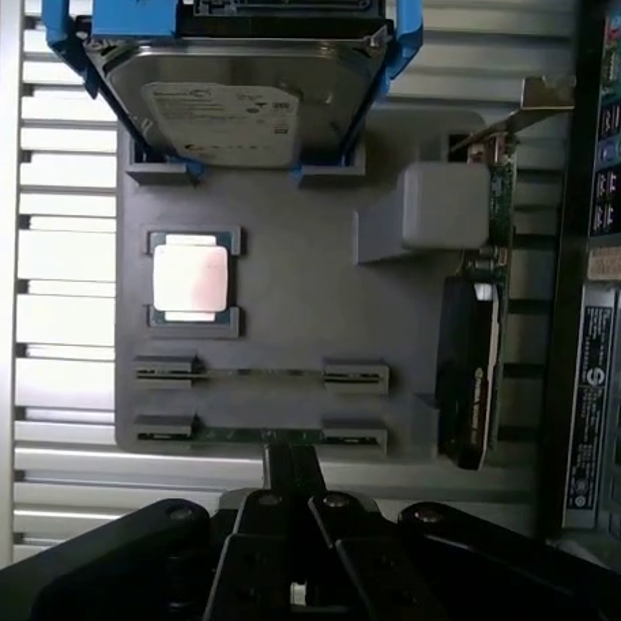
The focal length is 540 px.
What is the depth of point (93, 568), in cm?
8.5
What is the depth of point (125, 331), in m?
0.322
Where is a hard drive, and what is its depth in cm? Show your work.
Position in the image: (232, 78)
Opposite edges: (73, 69), (396, 76)
Size in pixels = √((396 − 73)² + (76 − 69)²) = 323 px
Actual size ≈ 11.2 cm
Depth = focal length × actual size ÷ size in pixels = 540 × 11.2 ÷ 323 = 18.7 cm
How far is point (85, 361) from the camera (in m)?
0.331
